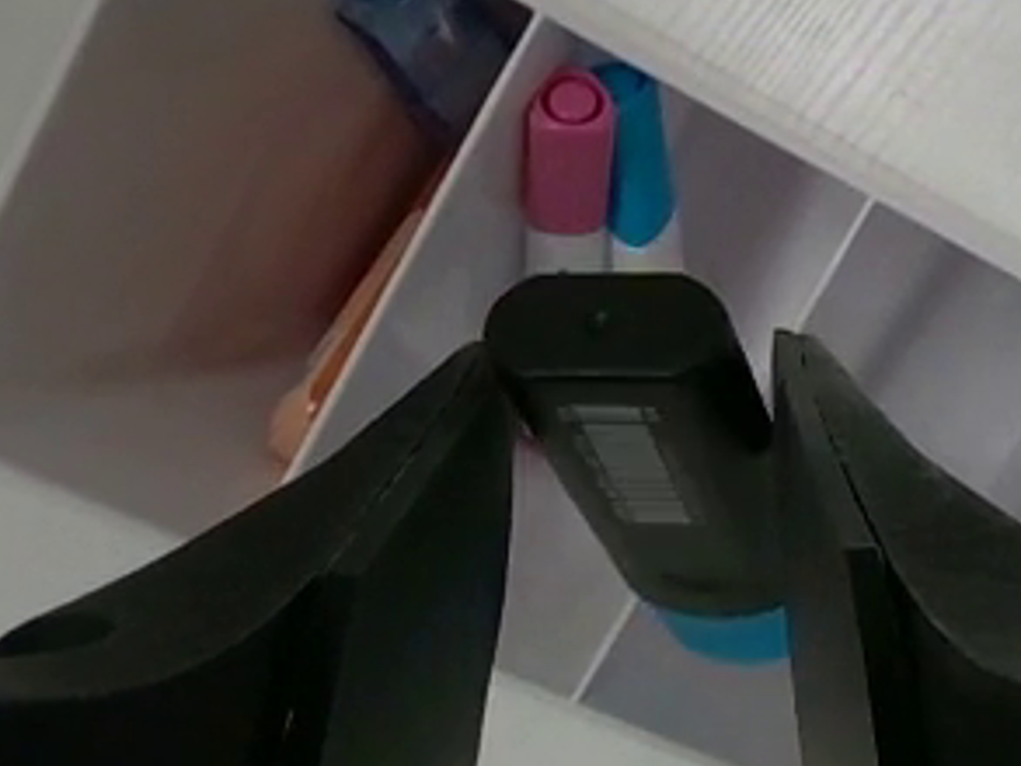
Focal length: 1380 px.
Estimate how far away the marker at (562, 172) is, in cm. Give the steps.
Real size ≈ 1.3 cm
Edges: (524, 172), (611, 172)
Apparent size = 611 − 524 = 87 px
Distance from the camera = focal length × real size / apparent size = 1380 × 1.3 / 87 = 20.6 cm
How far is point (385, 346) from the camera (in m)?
0.20
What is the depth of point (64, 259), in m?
0.20
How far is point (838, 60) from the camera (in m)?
0.29
